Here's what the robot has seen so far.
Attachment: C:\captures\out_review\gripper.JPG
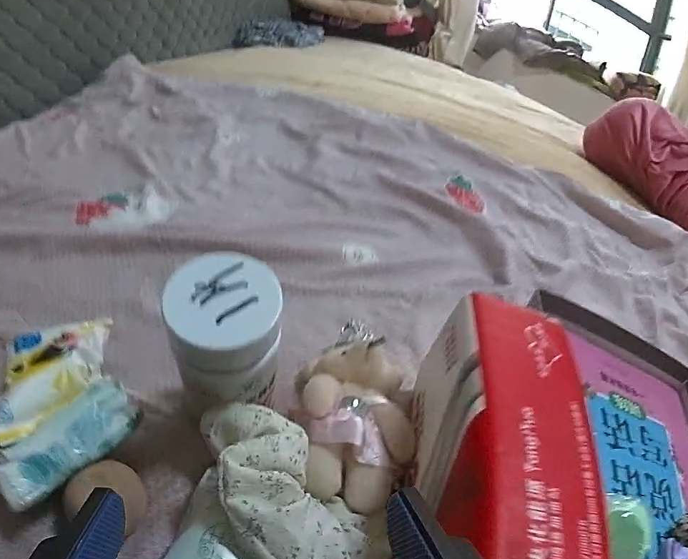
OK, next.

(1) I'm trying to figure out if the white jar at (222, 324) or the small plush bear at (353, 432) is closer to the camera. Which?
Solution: The white jar
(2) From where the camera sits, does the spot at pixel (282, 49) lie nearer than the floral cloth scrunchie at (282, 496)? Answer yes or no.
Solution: No
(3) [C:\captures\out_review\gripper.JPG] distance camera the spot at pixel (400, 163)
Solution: Around 0.562m
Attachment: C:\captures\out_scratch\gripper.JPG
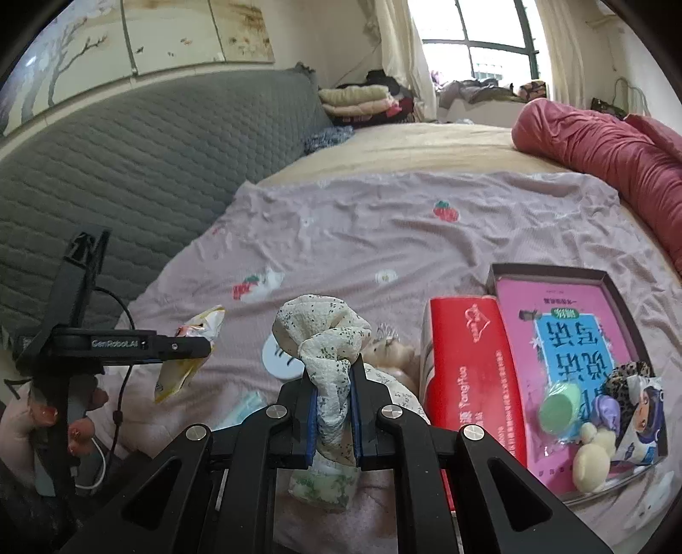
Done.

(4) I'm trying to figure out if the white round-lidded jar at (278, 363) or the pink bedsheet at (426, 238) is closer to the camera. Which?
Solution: The white round-lidded jar
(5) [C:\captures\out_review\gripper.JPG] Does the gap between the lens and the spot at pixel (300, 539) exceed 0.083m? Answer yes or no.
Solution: Yes
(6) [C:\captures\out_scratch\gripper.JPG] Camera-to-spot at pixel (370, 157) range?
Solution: Around 0.917m
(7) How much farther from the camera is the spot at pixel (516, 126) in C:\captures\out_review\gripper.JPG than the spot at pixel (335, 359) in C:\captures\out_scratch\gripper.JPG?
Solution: 0.940m
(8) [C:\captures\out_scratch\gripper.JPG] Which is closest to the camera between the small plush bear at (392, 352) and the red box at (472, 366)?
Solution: The red box
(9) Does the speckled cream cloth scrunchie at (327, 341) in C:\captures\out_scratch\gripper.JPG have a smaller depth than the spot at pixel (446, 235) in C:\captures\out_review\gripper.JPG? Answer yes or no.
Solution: Yes
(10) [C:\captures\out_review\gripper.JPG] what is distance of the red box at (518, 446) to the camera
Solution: Around 0.155m
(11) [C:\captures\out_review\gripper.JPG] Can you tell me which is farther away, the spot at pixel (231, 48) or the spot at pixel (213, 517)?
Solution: The spot at pixel (231, 48)
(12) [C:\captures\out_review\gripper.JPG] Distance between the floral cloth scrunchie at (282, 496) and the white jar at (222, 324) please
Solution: Around 0.073m
